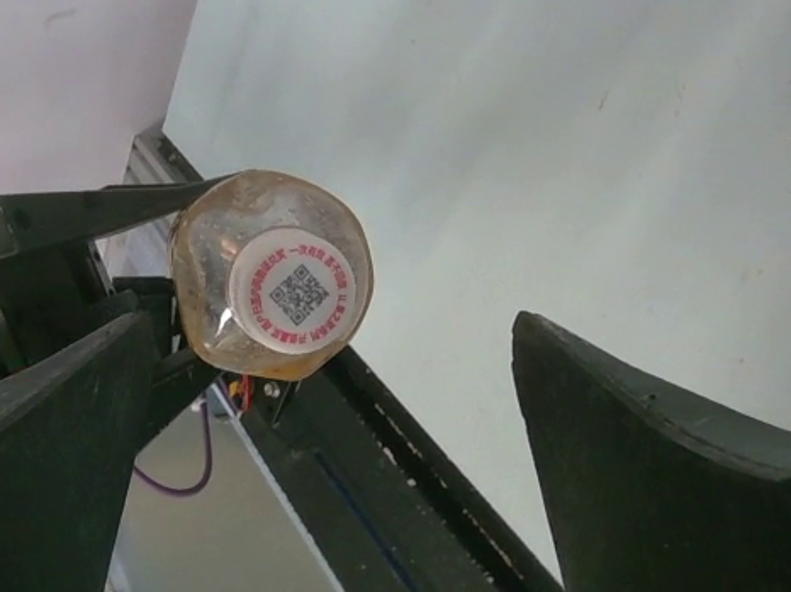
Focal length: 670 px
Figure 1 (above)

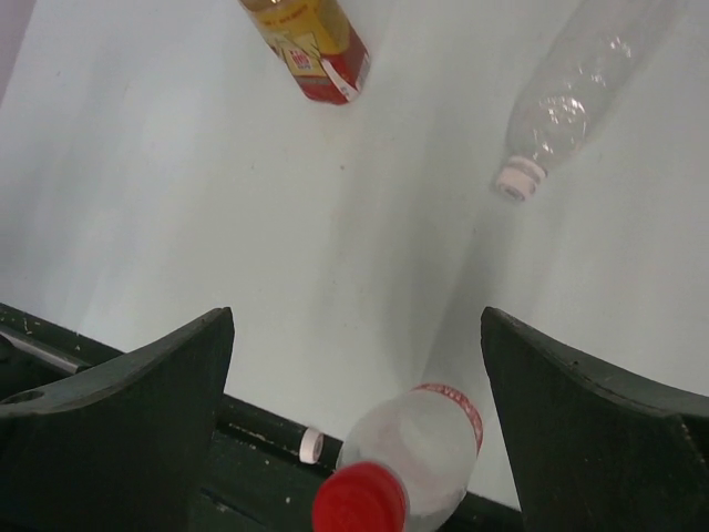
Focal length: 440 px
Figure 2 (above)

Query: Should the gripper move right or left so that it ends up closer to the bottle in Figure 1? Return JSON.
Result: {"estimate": "left"}
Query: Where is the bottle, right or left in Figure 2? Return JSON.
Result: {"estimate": "right"}
